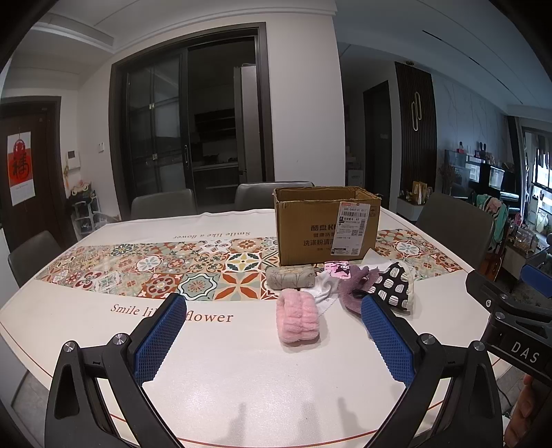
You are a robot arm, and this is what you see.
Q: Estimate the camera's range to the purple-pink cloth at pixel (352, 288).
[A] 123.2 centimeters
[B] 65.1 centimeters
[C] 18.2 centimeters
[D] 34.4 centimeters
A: D
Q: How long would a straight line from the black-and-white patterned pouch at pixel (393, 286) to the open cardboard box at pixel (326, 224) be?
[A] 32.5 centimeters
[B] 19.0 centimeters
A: B
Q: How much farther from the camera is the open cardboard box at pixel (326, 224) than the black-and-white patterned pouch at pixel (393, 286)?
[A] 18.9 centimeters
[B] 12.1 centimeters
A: B
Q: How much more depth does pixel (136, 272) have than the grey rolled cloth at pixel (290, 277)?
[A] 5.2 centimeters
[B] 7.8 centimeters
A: B
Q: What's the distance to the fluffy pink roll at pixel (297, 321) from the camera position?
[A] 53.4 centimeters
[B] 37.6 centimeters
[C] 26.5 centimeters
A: C
